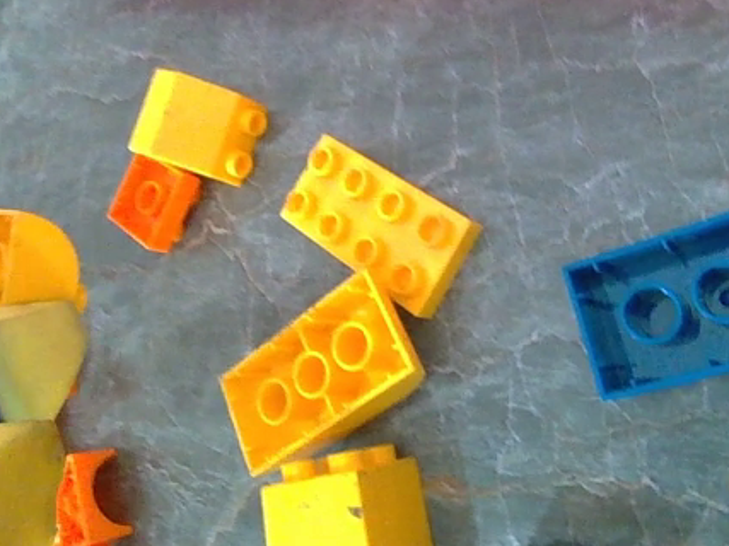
If a ripple spread out evenly in all directions from the camera, which object would it pass second, the smaller yellow brick at (198, 127) or the blue brick at (716, 297)?
A. the blue brick B. the smaller yellow brick
B

Assuming grippers parked at each side edge of the image and the closer one picks things up, will the right gripper pick up the blue brick at (716, 297)?
A. yes B. no
A

If the photo were rotated 90 degrees counterclockwise, would the smaller yellow brick at (198, 127) appear above or below the blue brick at (716, 297)?
A. below B. above
A

Would it be a mistake to say the blue brick at (716, 297) is farther from the camera than the smaller yellow brick at (198, 127)?
A. yes B. no
A

Which direction, left or right, do you sweep the smaller yellow brick at (198, 127) to get it farther from the gripper, as the camera sees it?
A. right B. left
B

